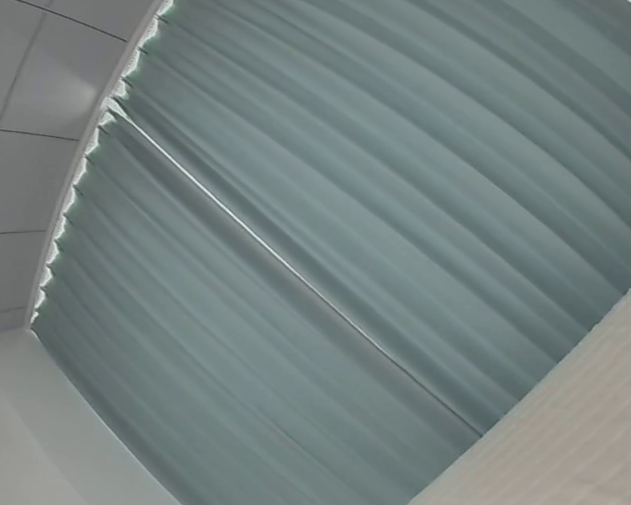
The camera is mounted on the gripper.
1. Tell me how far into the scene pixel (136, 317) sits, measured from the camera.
2.28 meters
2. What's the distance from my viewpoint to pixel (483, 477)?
0.89 meters
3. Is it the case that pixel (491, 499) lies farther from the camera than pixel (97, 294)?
no
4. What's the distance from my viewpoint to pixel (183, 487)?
2.21 meters
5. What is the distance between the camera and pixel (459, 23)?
1.53 meters
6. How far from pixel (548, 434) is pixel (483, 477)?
0.24 meters
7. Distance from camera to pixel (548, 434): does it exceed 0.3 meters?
yes
